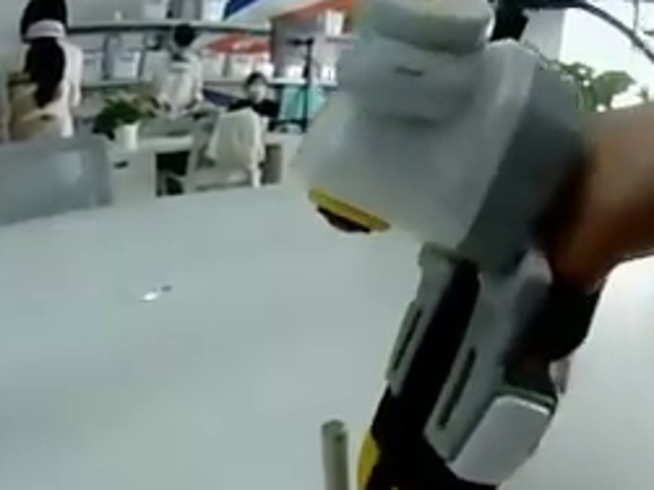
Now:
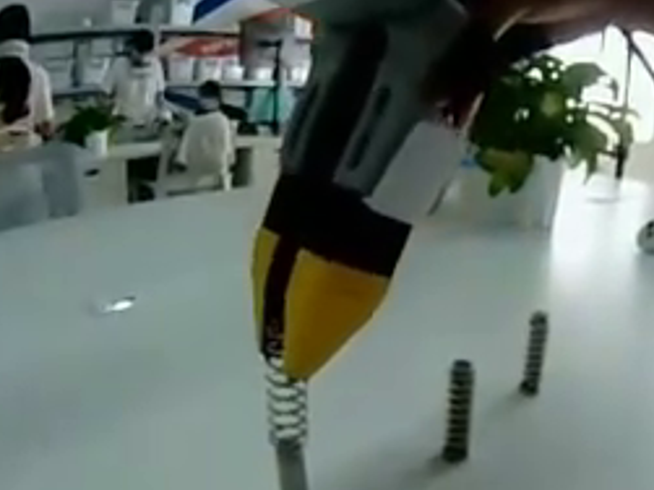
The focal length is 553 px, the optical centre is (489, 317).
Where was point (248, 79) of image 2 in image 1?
[279, 77]
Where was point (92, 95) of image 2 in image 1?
[122, 88]
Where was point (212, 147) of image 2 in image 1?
[242, 143]
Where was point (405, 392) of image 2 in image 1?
hidden
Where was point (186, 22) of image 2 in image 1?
[217, 18]
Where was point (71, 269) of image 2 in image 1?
[104, 260]
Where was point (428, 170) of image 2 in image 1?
moved
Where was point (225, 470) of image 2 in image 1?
[258, 459]
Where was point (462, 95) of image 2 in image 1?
moved
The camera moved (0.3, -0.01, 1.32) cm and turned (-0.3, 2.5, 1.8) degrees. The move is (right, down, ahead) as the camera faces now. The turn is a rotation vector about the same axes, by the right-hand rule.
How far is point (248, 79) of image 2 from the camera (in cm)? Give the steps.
In image 1: (279, 77)
Lens distortion: too large to triangulate
Depth by eye ≈ 406.0 cm
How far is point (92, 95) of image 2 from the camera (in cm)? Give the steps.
In image 1: (122, 88)
Lens distortion: too large to triangulate
Depth by eye ≈ 387.9 cm
